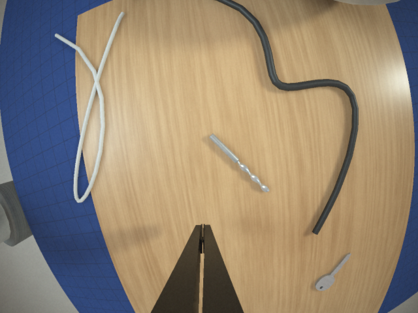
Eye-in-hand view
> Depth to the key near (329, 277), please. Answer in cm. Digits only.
16.6
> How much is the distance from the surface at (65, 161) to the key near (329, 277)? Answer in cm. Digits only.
29.7
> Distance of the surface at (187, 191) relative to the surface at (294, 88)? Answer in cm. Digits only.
11.9
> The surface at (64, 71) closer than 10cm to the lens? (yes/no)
No.
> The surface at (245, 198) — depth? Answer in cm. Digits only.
16.4
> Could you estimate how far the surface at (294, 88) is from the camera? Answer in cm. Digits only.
14.4
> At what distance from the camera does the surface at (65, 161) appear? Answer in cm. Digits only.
17.3
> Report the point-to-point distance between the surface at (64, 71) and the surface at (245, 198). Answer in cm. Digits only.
21.3
